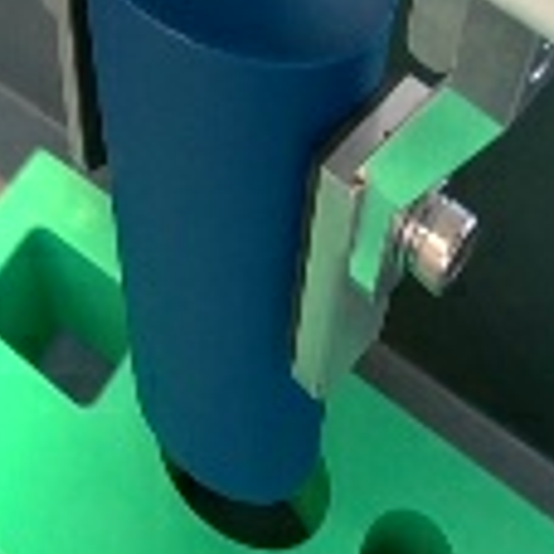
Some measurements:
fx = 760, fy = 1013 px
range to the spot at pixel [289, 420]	169 mm
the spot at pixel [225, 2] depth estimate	125 mm
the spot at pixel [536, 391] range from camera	278 mm
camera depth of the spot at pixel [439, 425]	288 mm
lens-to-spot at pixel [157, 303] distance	151 mm
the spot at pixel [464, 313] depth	282 mm
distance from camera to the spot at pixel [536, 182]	251 mm
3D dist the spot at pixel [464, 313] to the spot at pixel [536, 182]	47 mm
